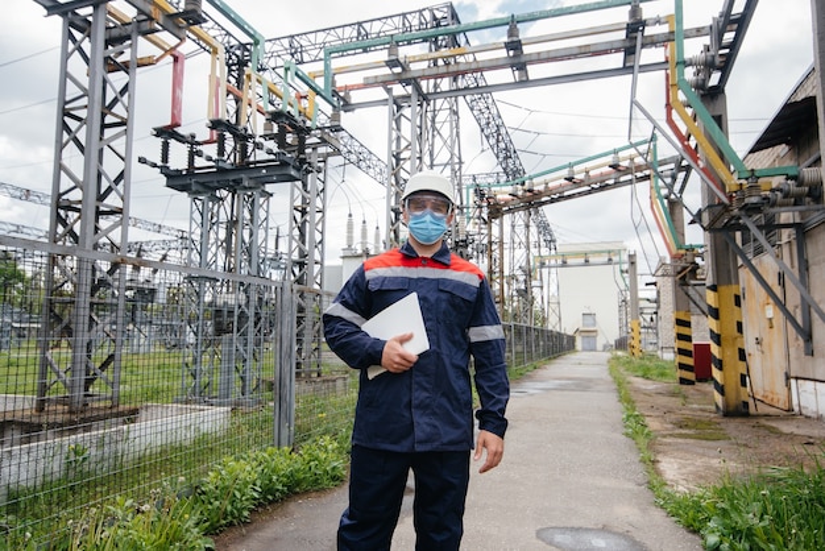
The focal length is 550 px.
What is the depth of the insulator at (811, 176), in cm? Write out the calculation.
Edges: (797, 177), (822, 177)
Real span: about 29.1 cm
Span in the image = 822 - 797 = 25 px
Depth = focal length * real span / span in the image = 550 * 29.1 / 25 = 640.2 cm
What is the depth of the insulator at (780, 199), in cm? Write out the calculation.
Edges: (770, 199), (795, 199)
Real span: about 29.8 cm
Span in the image = 795 - 770 = 25 px
Depth = focal length * real span / span in the image = 550 * 29.8 / 25 = 655.6 cm
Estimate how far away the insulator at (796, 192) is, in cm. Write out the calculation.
Edges: (780, 190), (808, 191)
Real span: about 33.6 cm
Span in the image = sqrt((808 - 780)^2 + (191 - 190)^2) = 28 px
Depth = focal length * real span / span in the image = 550 * 33.6 / 28 = 660.0 cm
